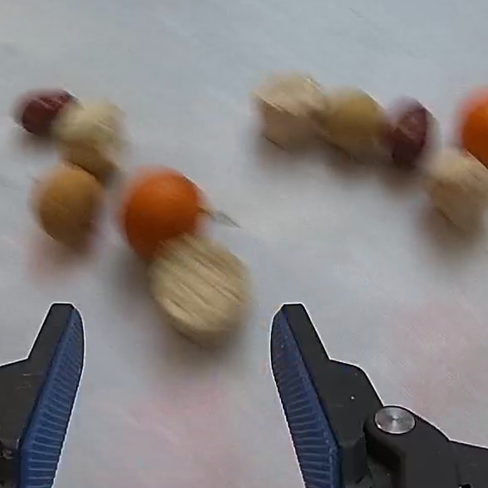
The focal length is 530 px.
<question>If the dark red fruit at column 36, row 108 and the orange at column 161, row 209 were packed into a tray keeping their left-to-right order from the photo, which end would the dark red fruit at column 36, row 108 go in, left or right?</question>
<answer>Left.</answer>
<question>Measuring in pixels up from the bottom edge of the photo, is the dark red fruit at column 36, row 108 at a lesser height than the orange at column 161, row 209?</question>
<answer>No.</answer>
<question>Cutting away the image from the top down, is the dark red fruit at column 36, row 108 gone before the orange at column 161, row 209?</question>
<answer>Yes.</answer>
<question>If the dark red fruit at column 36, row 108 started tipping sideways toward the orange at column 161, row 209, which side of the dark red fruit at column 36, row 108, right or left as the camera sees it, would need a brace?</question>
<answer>Right.</answer>
